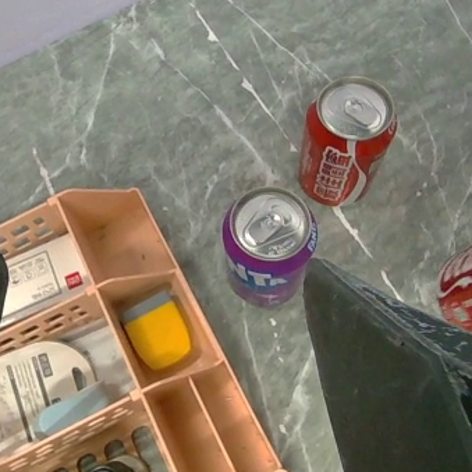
Could you tell me the width of the red can at pixel (350,121)? Report lengths in inches. Reply in plain English. Around 2.4 in, I'd say.
Distance between the purple can at pixel (269,229) and the red can at pixel (350,121) please
Report lengths in inches. Reply in plain English. It comes to 4.0 in.
Camera distance of the red can at pixel (350,121)? Report lengths in inches. Reply in plain English. I'd estimate 15.3 in.
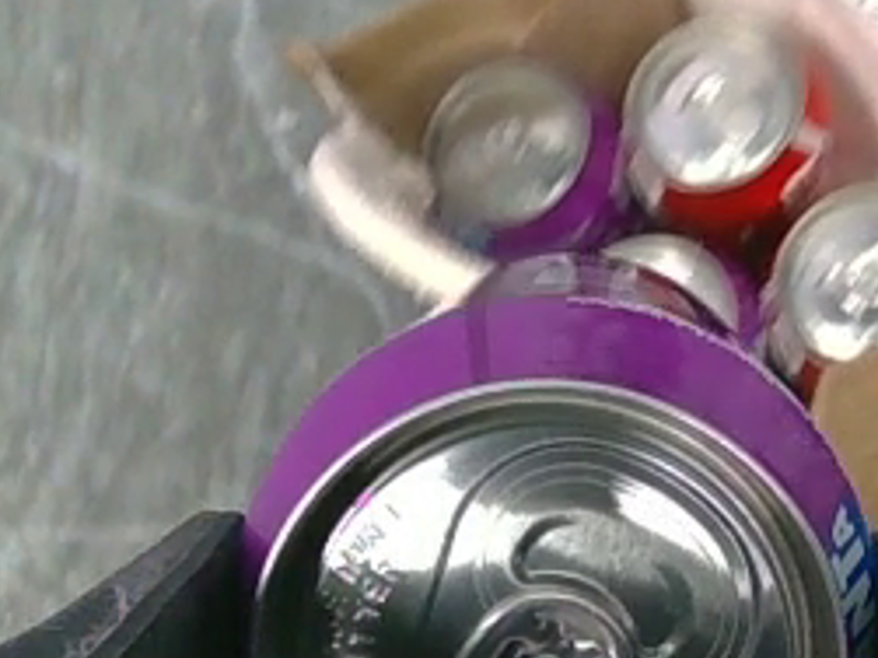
Distance between the purple can at pixel (561,551) and the red can at pixel (725,103) please
Report lengths in inches. Reply in plain English. It comes to 12.2 in.
Camera distance of the purple can at pixel (561,551)? Report lengths in inches. Reply in plain English. I'd estimate 4.9 in.
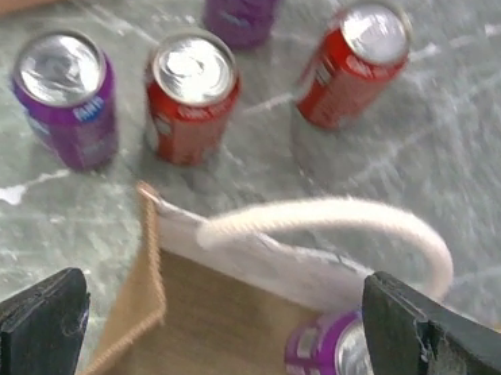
Distance between the beverage at pixel (362,51) and the purple Fanta can at pixel (326,358) please
Report lengths in inches. Reply in plain English. It comes to 8.3 in.
Camera distance of the beverage at pixel (362,51)? Report lengths in inches. Reply in plain English. I'd estimate 14.6 in.
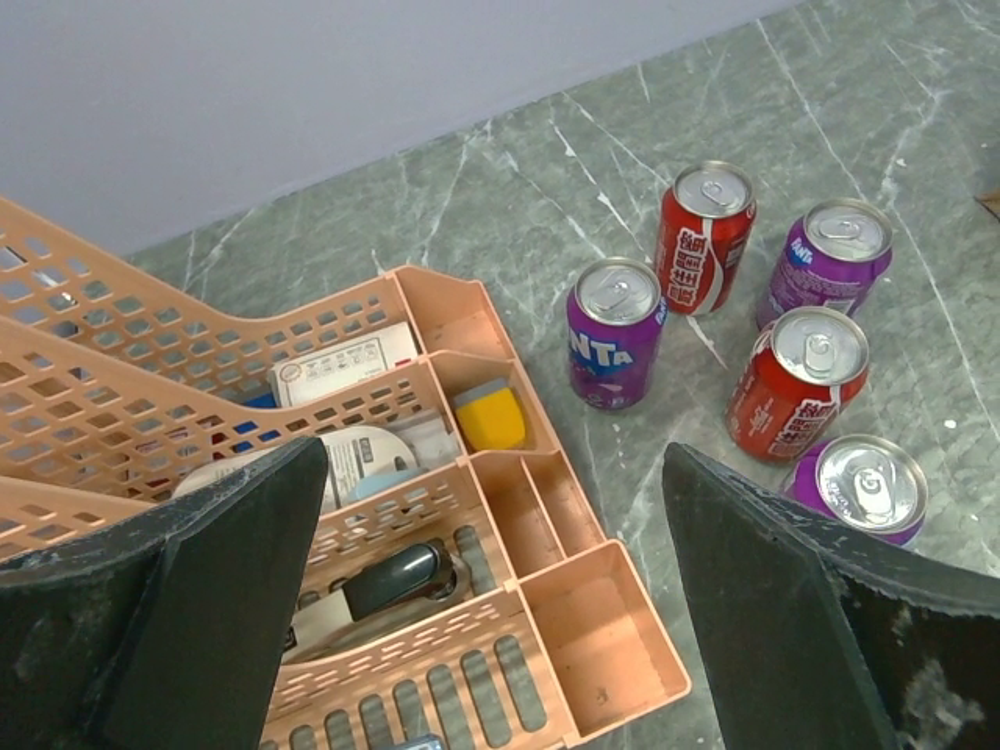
Distance between the purple can at pixel (616,305) and the red can at pixel (710,203) please
Report lengths in inches. Reply in plain English. It comes to 4.2 in.
Camera distance of the red can at pixel (710,203)? Report lengths in inches. Reply in plain English. I'd estimate 16.4 in.
